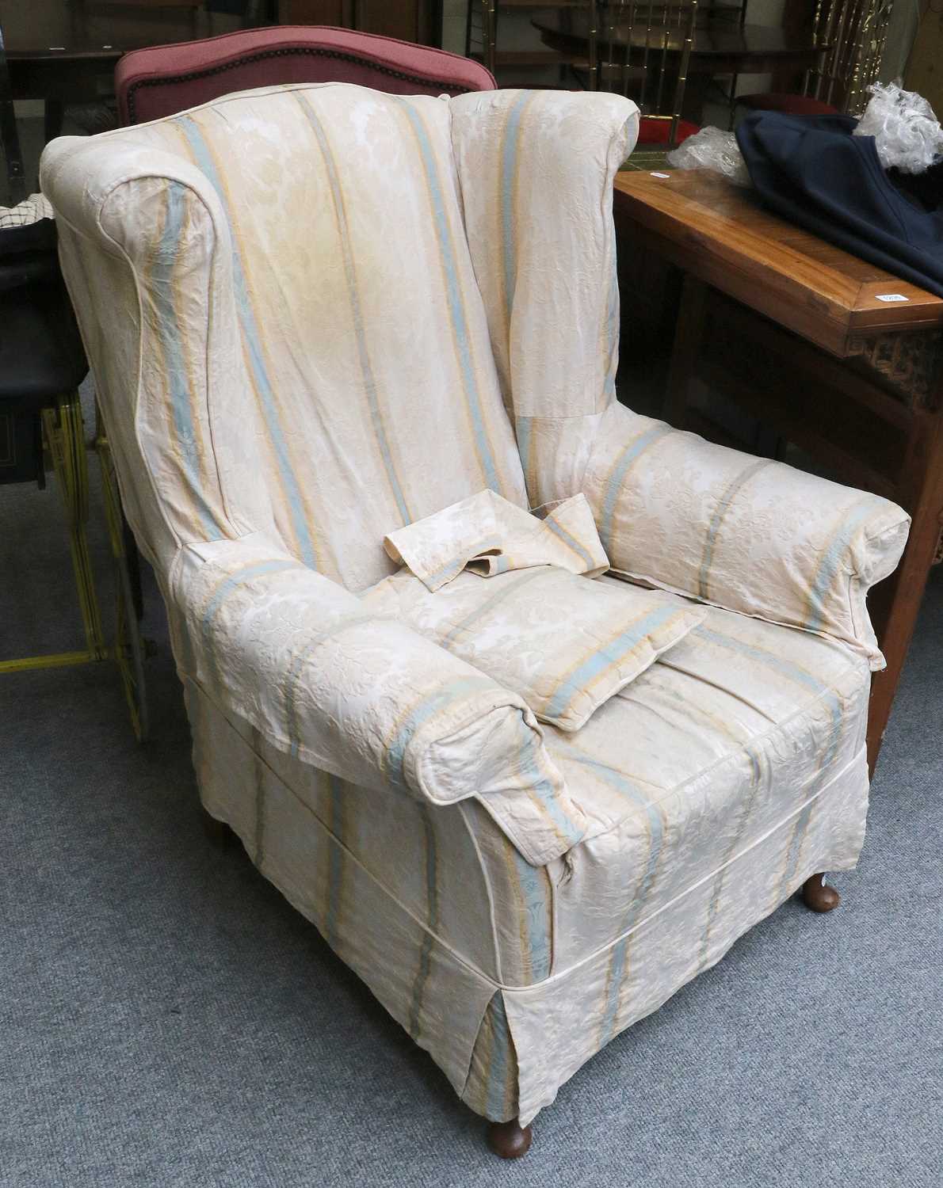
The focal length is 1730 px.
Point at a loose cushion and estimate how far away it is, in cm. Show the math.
Position in the image: (543, 632)
Endpoints: (368, 603), (683, 637)
Span in pixels = √((683 − 368)² + (637 − 603)²) = 317 px
Physical span ≈ 37.8 cm
Distance = focal length × physical span ÷ span in pixels = 1730 × 37.8 ÷ 317 = 206.3 cm
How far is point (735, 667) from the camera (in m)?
2.067
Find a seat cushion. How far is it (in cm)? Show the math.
Position in the image: (709, 774)
Endpoints: (555, 927), (841, 645)
Span in pixels = √((841 − 555)² + (927 − 645)²) = 402 px
Physical span ≈ 46.0 cm
Distance = focal length × physical span ÷ span in pixels = 1730 × 46.0 ÷ 402 = 198.0 cm
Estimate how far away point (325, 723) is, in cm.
176.4
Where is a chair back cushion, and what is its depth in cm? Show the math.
Position in the image: (294, 316)
Endpoints: (194, 109), (390, 569)
Span in pixels = √((390 − 194)² + (569 − 109)²) = 500 px
Physical span ≈ 62.1 cm
Distance = focal length × physical span ÷ span in pixels = 1730 × 62.1 ÷ 500 = 214.9 cm
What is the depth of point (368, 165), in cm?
217.0
